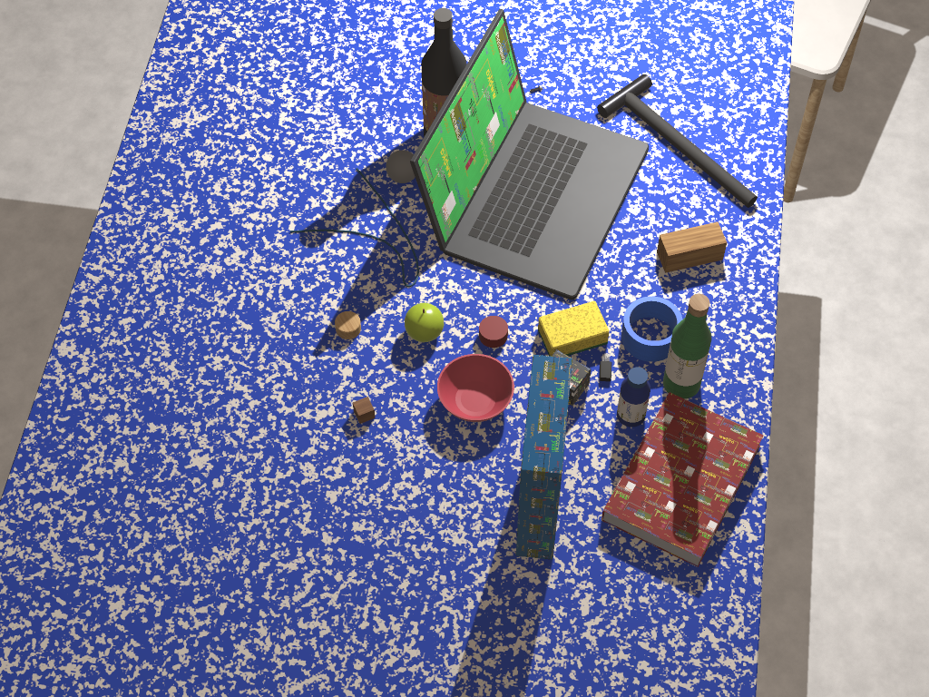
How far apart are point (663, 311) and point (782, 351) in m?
1.06

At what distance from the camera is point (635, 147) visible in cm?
277.7

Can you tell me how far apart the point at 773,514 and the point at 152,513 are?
4.797ft

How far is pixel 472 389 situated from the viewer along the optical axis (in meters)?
2.53

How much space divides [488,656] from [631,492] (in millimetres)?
330

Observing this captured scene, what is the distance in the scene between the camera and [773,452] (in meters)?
3.43

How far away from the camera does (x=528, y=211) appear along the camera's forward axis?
2705 millimetres

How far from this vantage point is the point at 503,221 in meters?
2.69

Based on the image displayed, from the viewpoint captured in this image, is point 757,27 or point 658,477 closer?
point 658,477

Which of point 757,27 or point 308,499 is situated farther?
point 757,27

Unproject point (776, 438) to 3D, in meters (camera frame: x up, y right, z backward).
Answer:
(-0.195, 0.673, -3.448)

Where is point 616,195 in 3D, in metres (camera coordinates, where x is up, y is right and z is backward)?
(0.261, 0.259, -2.721)

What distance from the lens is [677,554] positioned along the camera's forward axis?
2374 millimetres

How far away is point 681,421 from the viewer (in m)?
2.46

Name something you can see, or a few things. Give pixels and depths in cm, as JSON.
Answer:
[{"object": "bottle", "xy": [633, 397], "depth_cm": 242.4}, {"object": "bowl", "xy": [475, 387], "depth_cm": 253.0}]

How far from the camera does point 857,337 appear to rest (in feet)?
11.76

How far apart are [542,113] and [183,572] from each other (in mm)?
1033

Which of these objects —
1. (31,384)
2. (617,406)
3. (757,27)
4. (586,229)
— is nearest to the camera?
(617,406)
